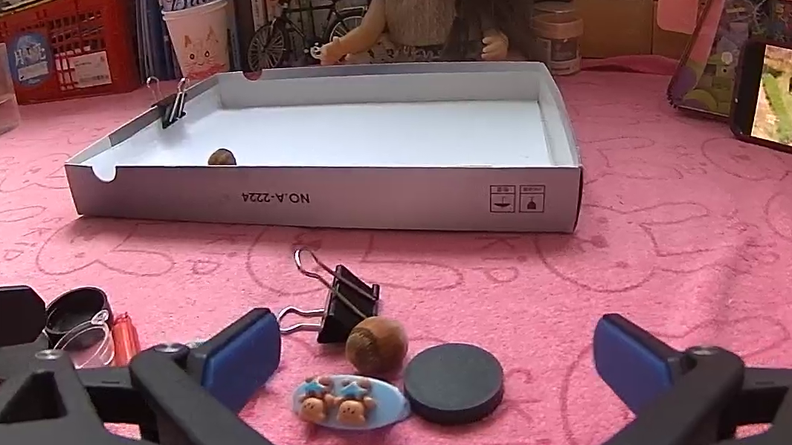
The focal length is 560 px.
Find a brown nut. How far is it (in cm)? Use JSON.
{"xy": [376, 342], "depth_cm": 18.2}
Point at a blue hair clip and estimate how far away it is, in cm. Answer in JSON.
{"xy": [352, 401], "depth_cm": 16.0}
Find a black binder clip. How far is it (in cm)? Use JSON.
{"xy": [346, 296], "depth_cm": 21.4}
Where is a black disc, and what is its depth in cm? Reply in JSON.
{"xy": [454, 382], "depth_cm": 17.4}
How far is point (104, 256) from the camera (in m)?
0.260
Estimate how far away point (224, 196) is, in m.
0.280
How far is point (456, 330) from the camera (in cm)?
21.1
